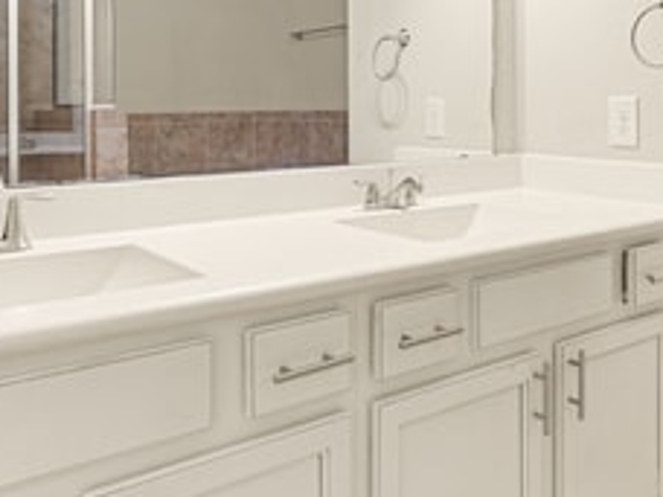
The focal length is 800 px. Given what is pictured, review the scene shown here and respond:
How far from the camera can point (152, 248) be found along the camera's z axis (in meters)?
1.43

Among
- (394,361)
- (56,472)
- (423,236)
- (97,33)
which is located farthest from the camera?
(423,236)

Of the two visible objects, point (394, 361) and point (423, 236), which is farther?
point (423, 236)

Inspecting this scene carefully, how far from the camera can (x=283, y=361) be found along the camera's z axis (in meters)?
1.18

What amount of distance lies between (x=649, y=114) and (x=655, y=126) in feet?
0.10

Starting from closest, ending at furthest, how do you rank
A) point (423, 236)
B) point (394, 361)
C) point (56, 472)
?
1. point (56, 472)
2. point (394, 361)
3. point (423, 236)

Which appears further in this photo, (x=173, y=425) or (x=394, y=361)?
(x=394, y=361)

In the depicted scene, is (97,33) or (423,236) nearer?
(97,33)

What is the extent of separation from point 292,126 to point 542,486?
0.89 metres

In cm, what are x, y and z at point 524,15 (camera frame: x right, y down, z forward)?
(53, -64, 210)

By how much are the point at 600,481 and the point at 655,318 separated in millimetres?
355

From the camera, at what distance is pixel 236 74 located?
171 centimetres

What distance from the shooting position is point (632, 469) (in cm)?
175

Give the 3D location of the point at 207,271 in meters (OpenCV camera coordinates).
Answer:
(-0.18, 0.02, 1.23)

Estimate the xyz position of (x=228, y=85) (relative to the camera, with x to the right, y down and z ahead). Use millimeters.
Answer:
(-219, -358, 1703)

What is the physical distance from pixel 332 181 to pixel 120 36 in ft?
1.91

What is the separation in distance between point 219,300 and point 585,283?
819 mm

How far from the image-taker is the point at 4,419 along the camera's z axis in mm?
968

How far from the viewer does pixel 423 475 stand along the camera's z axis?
4.53ft

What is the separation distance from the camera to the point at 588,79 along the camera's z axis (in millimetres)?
1959

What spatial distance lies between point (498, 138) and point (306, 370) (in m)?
1.16

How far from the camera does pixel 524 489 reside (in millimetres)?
1538

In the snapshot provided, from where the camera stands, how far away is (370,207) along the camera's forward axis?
6.14ft
